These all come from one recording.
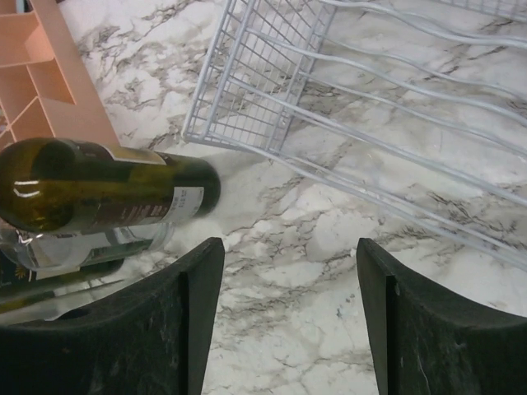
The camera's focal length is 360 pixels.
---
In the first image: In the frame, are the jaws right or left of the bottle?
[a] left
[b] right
b
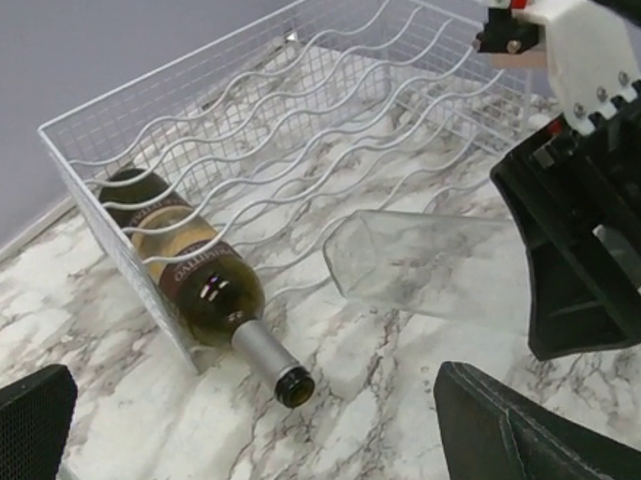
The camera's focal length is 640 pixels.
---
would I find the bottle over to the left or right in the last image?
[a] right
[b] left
b
